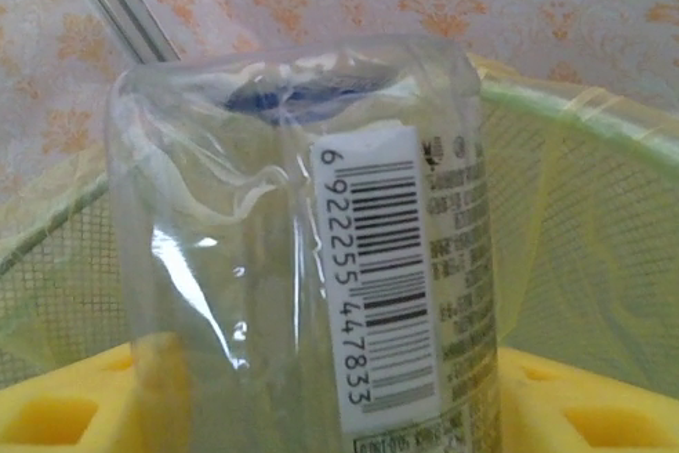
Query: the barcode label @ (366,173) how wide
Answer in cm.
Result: 1.2 centimetres
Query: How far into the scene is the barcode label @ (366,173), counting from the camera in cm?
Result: 6.2 centimetres
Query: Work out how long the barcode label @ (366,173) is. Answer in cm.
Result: 3.4 centimetres
